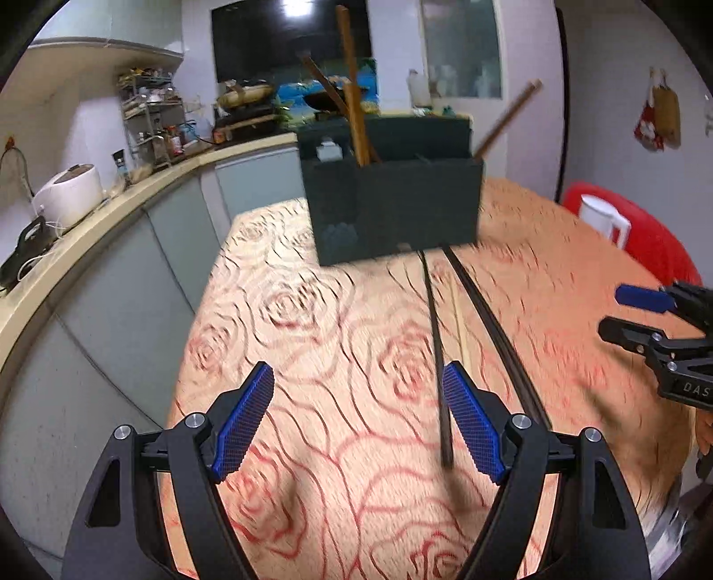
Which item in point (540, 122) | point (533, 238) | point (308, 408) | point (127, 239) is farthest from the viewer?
point (540, 122)

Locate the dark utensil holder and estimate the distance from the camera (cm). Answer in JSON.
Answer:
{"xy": [396, 205], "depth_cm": 28.7}

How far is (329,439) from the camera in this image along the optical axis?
6.40 inches

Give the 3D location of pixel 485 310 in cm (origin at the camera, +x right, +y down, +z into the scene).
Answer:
(12.1, 1.4, 23.9)

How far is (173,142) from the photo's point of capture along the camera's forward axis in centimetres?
100.8

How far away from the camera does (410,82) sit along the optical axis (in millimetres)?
1220

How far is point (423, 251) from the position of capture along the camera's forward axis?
33.0 cm

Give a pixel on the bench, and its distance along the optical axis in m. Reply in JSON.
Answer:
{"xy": [311, 357], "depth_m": 0.220}

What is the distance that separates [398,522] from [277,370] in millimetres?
147

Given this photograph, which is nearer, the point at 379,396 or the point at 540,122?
the point at 379,396

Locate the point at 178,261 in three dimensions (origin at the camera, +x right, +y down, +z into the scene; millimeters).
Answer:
(-589, -114, 773)

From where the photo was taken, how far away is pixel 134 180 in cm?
81.7

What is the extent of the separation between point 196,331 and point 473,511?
0.291 meters

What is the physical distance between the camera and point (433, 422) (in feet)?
0.540

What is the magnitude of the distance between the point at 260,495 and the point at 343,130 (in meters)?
0.300

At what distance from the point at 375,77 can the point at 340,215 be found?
1506mm

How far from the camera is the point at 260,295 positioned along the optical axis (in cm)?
29.3

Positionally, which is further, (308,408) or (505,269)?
(505,269)

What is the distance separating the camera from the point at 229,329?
0.832 feet
